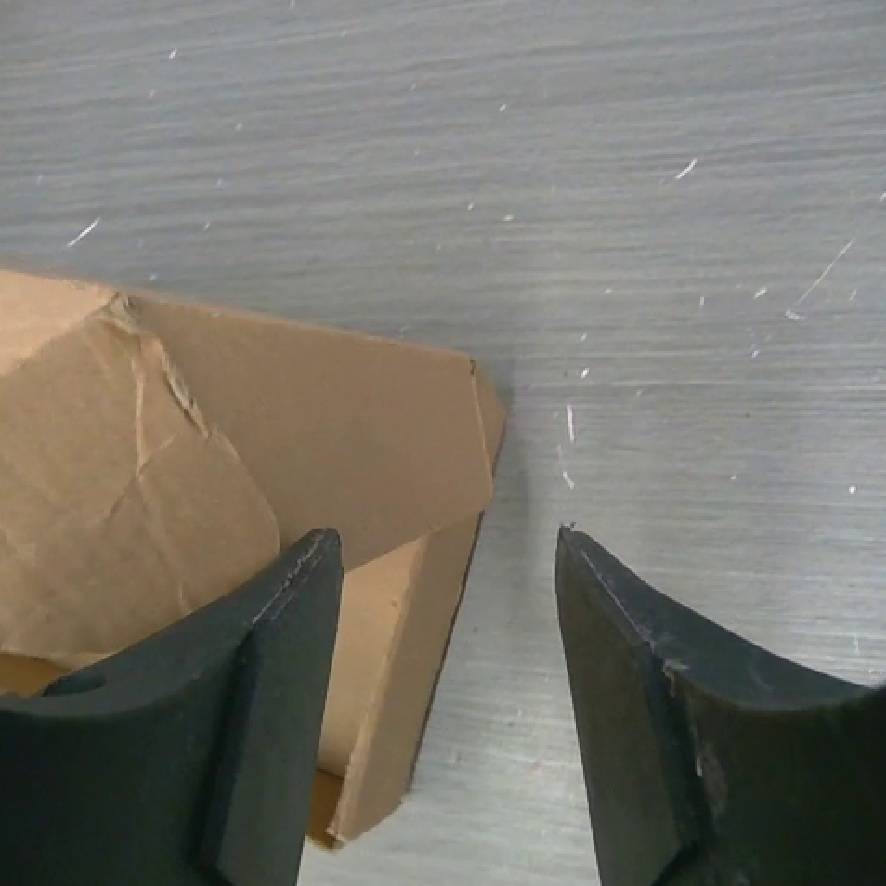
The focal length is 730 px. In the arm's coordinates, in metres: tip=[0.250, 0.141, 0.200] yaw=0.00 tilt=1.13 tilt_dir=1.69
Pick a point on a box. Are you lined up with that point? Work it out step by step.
Box: pixel (93, 454)
Going straight down, the gripper lands at: (549, 592)
Gap right in the image ≈ -0.044 m
Gap up in the image ≈ 0.009 m
Image right, in the arm's axes = (cos(yaw), sin(yaw)) = (cos(0.00), sin(0.00)) = (1.000, 0.000)
Image up, in the arm's axes = (-sin(yaw), cos(yaw)) = (0.000, 1.000)
Move = gap right · image right + gap up · image up = -0.044 · (1.000, 0.000) + 0.009 · (0.000, 1.000) = (-0.044, 0.009) m
New position = tip + move = (0.250, 0.141) + (-0.044, 0.009) = (0.206, 0.150) m
Distance to move = √((-0.044)² + 0.009²) = 0.045 m
Lined up (within 0.02 m)? 0.045 ≥ 0.02, so no
